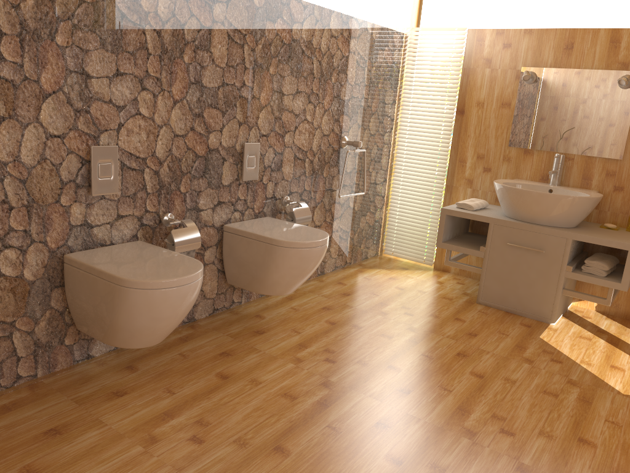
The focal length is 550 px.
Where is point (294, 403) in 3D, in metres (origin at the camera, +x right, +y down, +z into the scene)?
(-0.08, 0.67, 2.19)

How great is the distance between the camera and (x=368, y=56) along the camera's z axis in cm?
367

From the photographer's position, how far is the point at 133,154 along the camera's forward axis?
2.32m

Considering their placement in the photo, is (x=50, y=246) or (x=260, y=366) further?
(x=260, y=366)

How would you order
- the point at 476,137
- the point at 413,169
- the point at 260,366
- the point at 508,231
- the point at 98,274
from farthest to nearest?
the point at 413,169
the point at 476,137
the point at 508,231
the point at 260,366
the point at 98,274

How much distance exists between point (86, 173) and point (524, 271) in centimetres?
251

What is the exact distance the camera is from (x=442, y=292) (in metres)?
3.69

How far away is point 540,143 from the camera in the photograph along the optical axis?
3620mm

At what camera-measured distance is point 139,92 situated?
7.51 feet

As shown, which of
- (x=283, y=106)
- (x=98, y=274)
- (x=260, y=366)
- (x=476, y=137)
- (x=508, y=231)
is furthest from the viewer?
(x=476, y=137)

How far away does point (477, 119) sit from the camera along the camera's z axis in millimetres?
3843

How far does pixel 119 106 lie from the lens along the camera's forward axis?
222cm

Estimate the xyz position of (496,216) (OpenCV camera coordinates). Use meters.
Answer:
(1.14, -0.13, 3.43)

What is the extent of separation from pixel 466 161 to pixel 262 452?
2742 mm

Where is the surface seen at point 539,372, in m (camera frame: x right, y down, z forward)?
(1.09, 0.66, 2.64)

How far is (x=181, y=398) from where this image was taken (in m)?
2.16

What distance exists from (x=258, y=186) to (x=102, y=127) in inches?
39.8

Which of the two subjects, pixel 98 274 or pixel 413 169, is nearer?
pixel 98 274

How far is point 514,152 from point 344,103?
1.22 metres

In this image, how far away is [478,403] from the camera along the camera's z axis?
231cm

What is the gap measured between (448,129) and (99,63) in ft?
8.53

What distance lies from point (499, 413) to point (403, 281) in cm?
166

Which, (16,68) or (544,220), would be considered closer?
(16,68)
